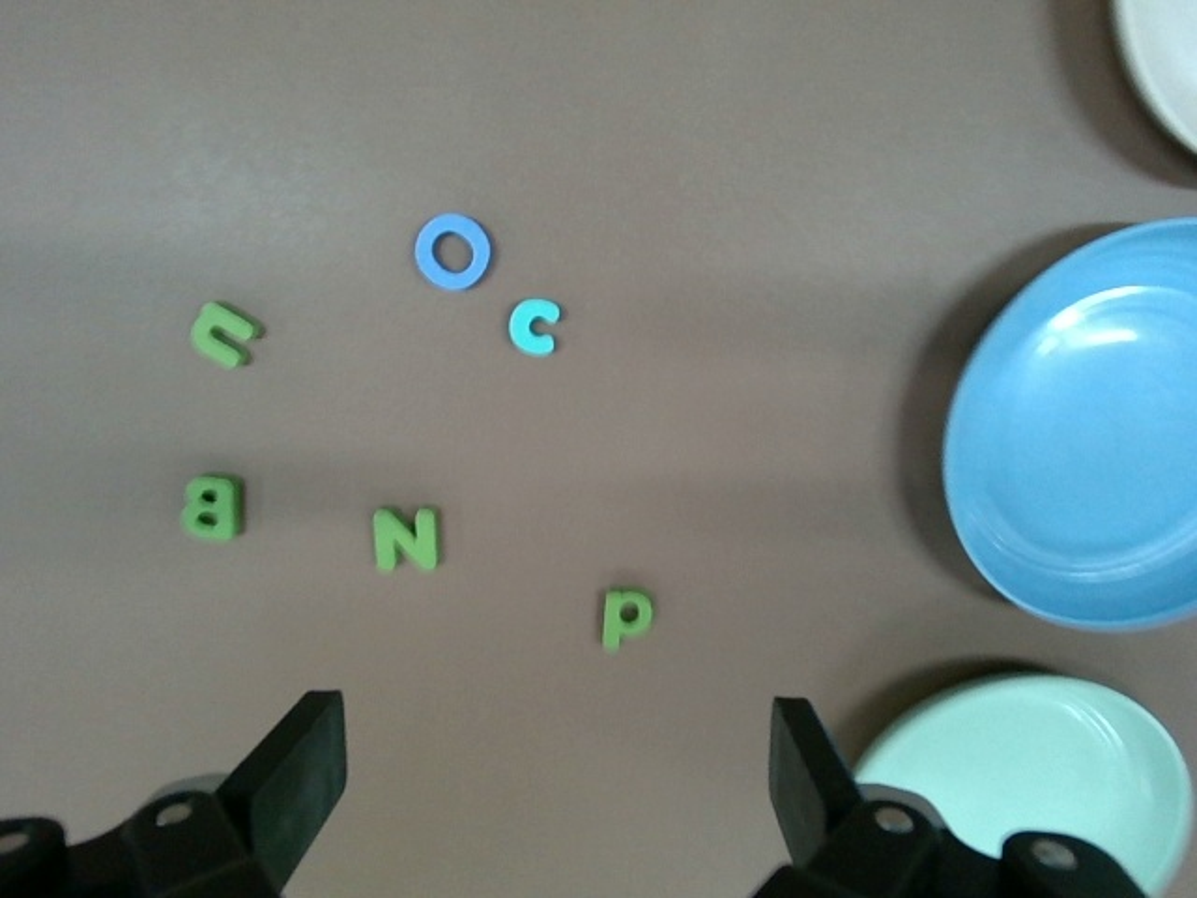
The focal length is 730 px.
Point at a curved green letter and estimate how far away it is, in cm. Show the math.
Location: (227, 335)
Edges: (211, 358), (237, 311)
Span in pixels = sqrt((237 - 211)^2 + (358 - 311)^2) = 54 px
Actual span ≈ 2.5 cm
Depth = focal length * actual span / span in pixels = 730 * 2.5 / 54 = 33.8 cm
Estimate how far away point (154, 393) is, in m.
0.341
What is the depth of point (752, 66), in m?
0.317
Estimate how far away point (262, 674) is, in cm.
38.2
